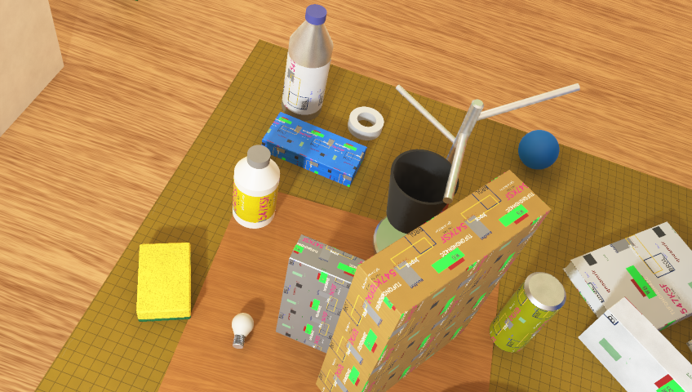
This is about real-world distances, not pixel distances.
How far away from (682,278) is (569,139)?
5.131 ft

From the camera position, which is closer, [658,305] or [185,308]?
[185,308]

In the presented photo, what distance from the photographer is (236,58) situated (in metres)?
2.428

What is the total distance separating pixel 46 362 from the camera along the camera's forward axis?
1670mm

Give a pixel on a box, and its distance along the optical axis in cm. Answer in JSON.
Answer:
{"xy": [314, 149], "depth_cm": 100.5}

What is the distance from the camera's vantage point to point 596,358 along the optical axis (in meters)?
0.904

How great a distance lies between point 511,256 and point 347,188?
35.8cm

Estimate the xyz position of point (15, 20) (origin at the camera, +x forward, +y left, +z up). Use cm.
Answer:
(192.1, 96.7, 51.5)

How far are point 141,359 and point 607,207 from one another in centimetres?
75.2

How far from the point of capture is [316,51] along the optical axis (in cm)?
96.1

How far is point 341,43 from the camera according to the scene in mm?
2572

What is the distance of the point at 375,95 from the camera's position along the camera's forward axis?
113.5cm

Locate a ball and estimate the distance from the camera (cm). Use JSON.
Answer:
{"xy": [538, 149], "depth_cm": 104.6}

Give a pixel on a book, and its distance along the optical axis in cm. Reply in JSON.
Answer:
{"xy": [639, 275], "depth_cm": 96.7}

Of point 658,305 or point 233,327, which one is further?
point 658,305

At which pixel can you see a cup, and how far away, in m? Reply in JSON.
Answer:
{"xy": [420, 184], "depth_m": 0.778}

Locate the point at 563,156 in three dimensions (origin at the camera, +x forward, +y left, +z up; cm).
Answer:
(112.4, -37.3, 6.8)

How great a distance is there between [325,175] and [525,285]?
35.8cm

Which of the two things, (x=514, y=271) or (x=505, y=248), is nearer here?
(x=505, y=248)

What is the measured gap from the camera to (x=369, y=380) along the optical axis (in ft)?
2.247

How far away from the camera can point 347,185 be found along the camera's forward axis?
1007mm
